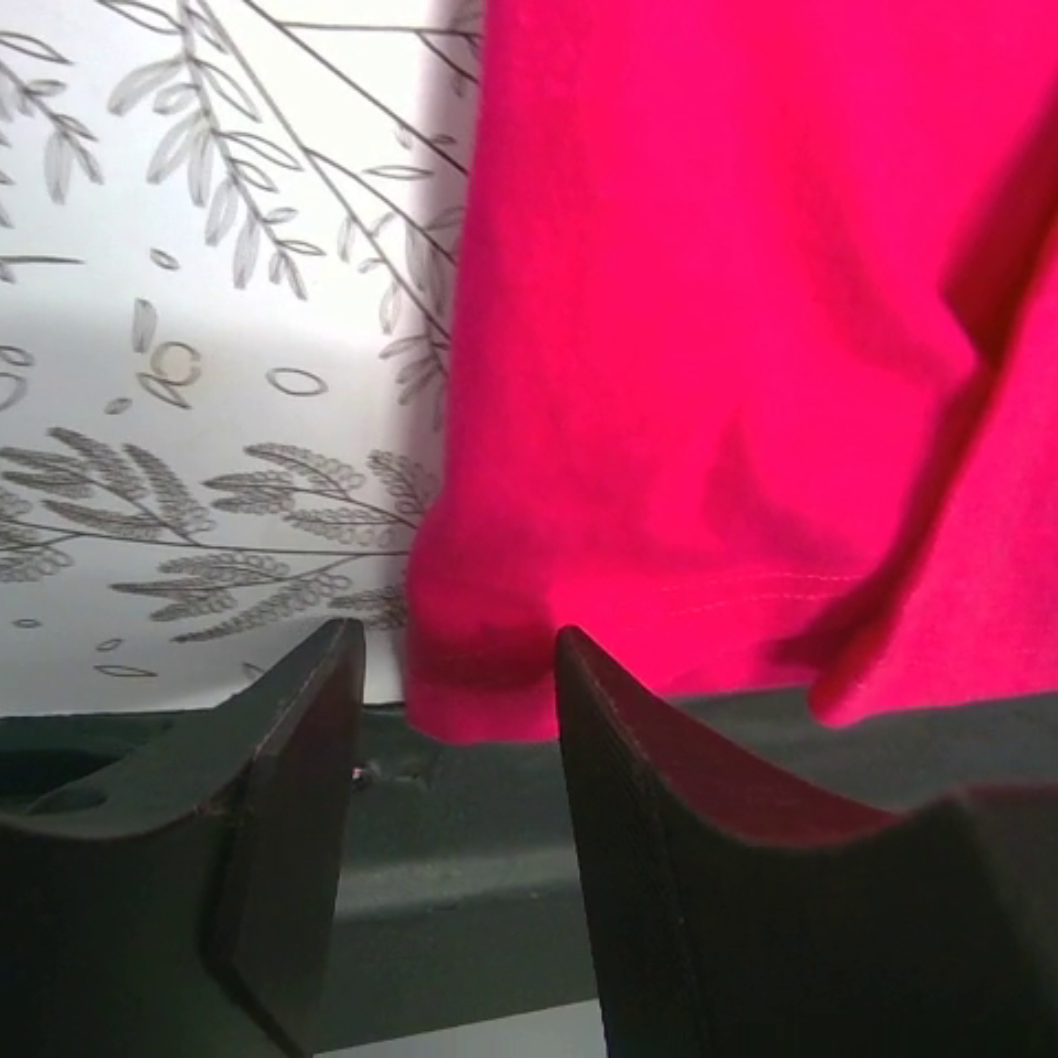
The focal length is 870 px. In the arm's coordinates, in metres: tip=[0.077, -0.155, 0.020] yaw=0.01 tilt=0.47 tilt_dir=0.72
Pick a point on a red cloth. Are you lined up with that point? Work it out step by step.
Red cloth: pixel (816, 358)
Where the gripper would land: (450, 641)
Offset right in the image ~ 0.058 m
Offset up in the image ~ 0.045 m
Image right, in the arm's axes = (cos(yaw), sin(yaw)) = (cos(0.01), sin(0.01)) = (1.000, 0.010)
Image up, in the arm's axes = (-sin(yaw), cos(yaw)) = (-0.010, 1.000)
Move = offset right * image right + offset up * image up = 0.058 * (1.000, 0.010) + 0.045 * (-0.010, 1.000) = (0.058, 0.046) m
New position = tip + move = (0.077, -0.155) + (0.058, 0.046) = (0.135, -0.109) m
Length of the move = sqrt(0.058**2 + 0.046**2) = 0.074 m
Lined up (within 0.02 m)? 0.074 >= 0.02, so no
